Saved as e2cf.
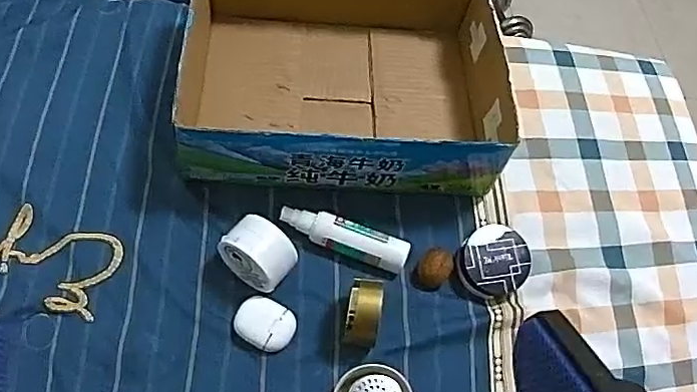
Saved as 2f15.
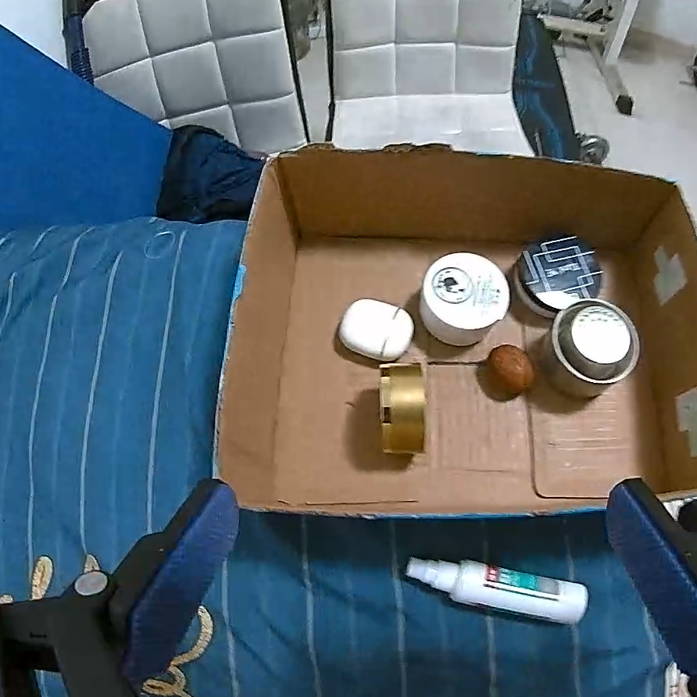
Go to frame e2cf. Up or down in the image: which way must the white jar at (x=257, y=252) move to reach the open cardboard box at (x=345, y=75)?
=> up
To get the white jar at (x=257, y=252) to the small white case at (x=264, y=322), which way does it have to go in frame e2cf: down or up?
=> down
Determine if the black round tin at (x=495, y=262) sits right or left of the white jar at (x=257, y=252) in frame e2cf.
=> right
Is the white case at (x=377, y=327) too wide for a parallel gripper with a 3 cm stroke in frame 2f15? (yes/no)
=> yes
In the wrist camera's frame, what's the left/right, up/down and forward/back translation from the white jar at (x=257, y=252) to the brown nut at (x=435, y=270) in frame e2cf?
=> right by 16.7 cm, then down by 2.6 cm, then forward by 2.9 cm
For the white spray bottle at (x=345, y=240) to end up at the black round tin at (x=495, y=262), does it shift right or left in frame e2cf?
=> right
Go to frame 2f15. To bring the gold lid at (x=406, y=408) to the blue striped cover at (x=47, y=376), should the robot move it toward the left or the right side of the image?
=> left
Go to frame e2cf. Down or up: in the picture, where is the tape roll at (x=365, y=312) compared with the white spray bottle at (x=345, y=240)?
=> down
